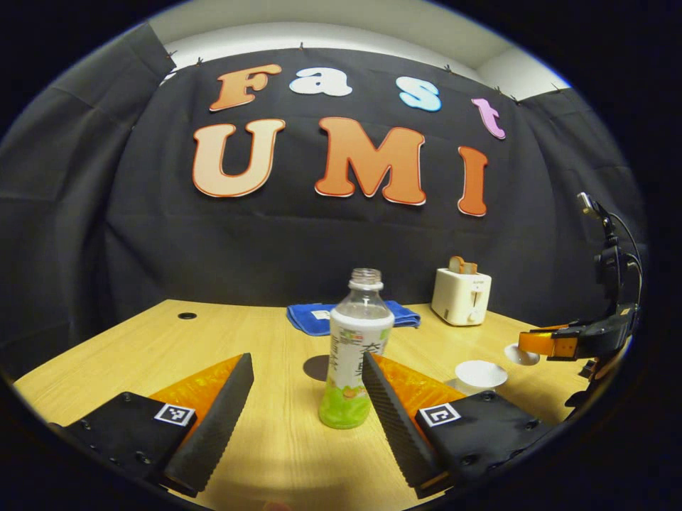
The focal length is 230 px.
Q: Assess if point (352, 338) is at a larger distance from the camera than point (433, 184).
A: No.
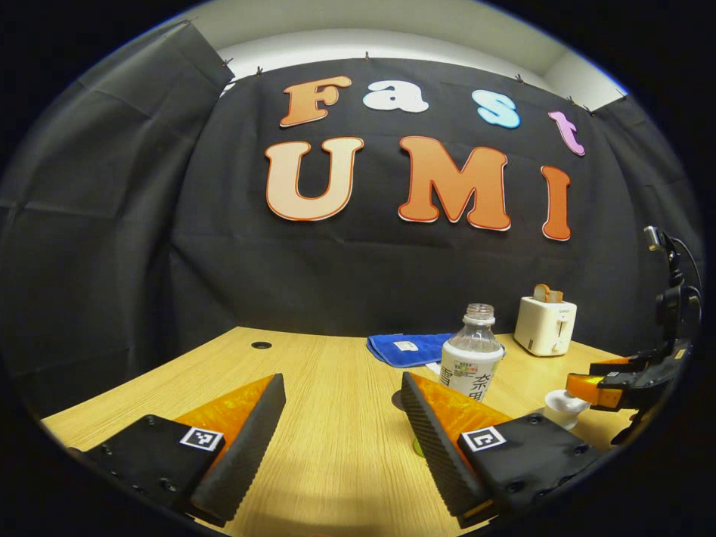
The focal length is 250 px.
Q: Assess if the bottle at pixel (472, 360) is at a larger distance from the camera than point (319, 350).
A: No.
